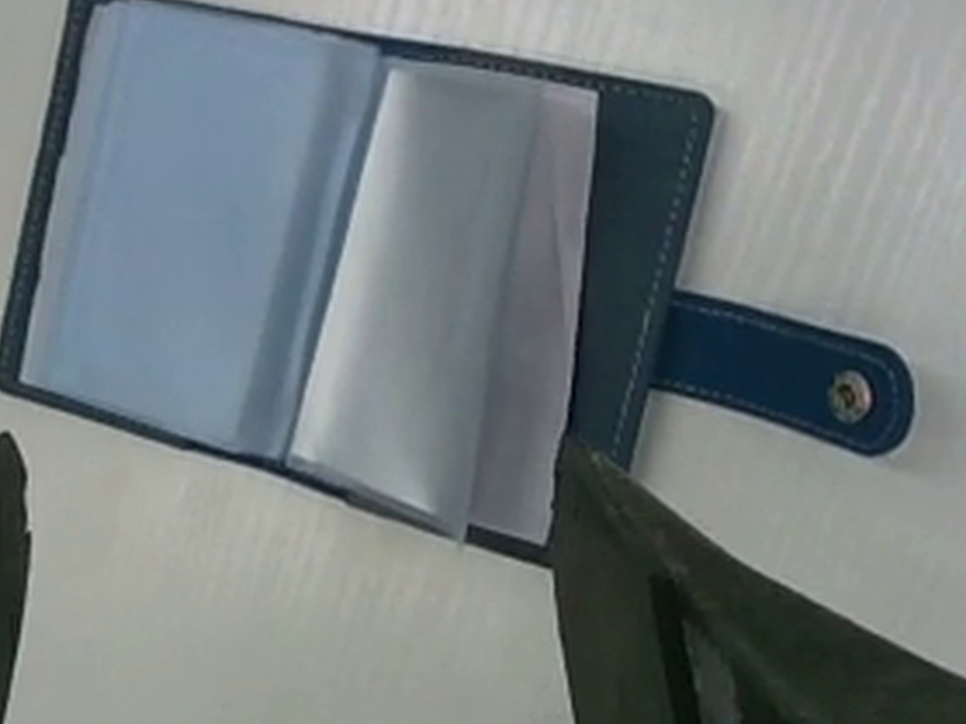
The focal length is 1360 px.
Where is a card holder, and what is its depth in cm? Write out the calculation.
Position in the image: (351, 265)
Edge pixels: (425, 524), (518, 62)
Apparent size = √((518 - 425)² + (524 - 62)²) = 471 px
Actual size ≈ 10.2 cm
Distance = focal length · actual size / apparent size = 1360 · 10.2 / 471 = 29.5 cm
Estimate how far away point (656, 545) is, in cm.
11.3
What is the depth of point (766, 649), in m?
0.090
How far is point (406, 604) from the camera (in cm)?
30.9
